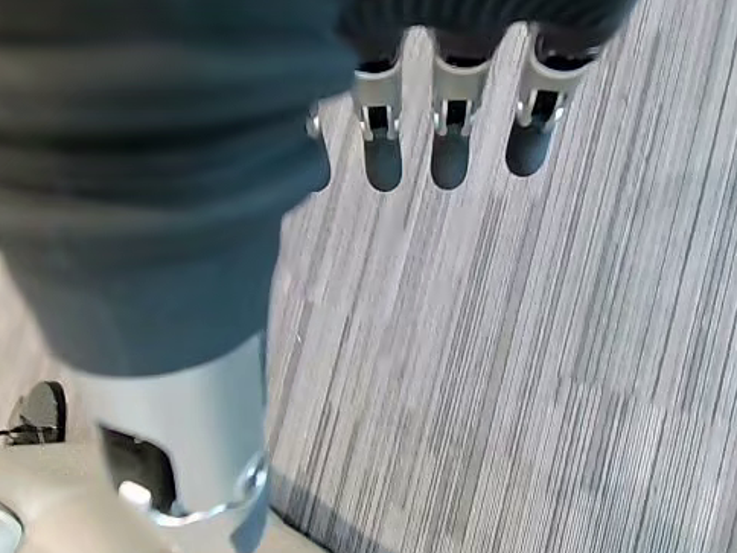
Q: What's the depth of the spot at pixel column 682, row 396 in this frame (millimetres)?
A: about 571 millimetres
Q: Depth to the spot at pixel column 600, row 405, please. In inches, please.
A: about 24.5 inches
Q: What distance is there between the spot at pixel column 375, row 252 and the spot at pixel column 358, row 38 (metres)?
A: about 0.851 metres
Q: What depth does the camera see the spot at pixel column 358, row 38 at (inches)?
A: about 2.6 inches
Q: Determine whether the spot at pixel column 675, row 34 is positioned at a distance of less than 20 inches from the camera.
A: nope
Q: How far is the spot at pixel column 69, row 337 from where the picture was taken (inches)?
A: about 2.2 inches
